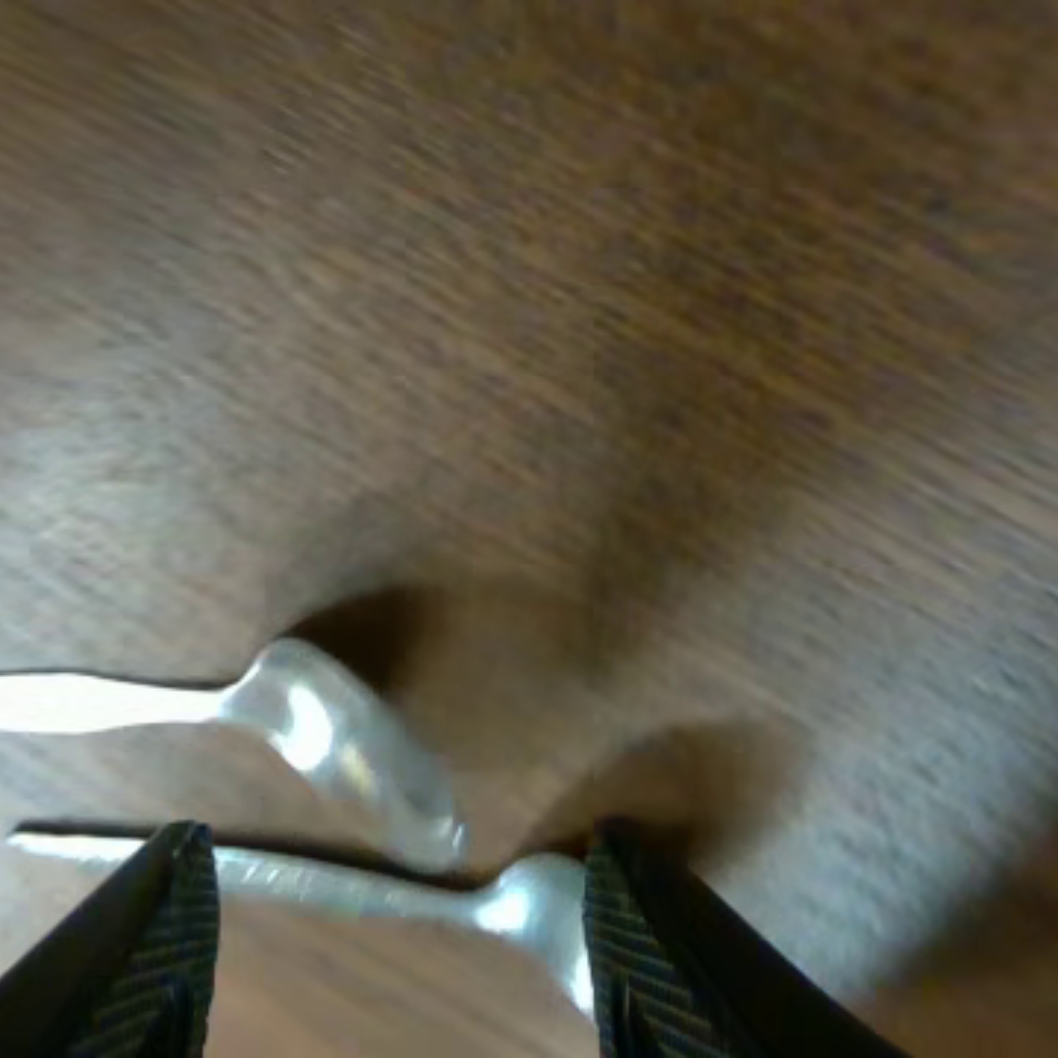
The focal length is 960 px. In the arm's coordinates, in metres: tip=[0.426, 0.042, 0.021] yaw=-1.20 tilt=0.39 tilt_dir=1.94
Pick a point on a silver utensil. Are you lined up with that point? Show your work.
Silver utensil: at (298, 700)
Where the gripper would land: (477, 728)
Error right in the picture ≈ -0.024 m
Error up in the picture ≈ -0.003 m
Picture right, in the arm's axes = (cos(yaw), sin(yaw)) = (cos(-1.20), sin(-1.20)) = (0.362, -0.932)
Picture up, in the arm's axes = (-sin(yaw), cos(yaw)) = (0.932, 0.362)
Move = error right × picture right + error up × picture up = -0.024 × (0.362, -0.932) + (-0.003) × (0.932, 0.362) = (-0.011, 0.021) m
Goal = tip + move = (0.426, 0.042) + (-0.011, 0.021) = (0.415, 0.063) m
Distance to move = √((-0.011)² + 0.021²) = 0.024 m
Lined up (within 0.02 m)? 0.024 ≥ 0.02, so no
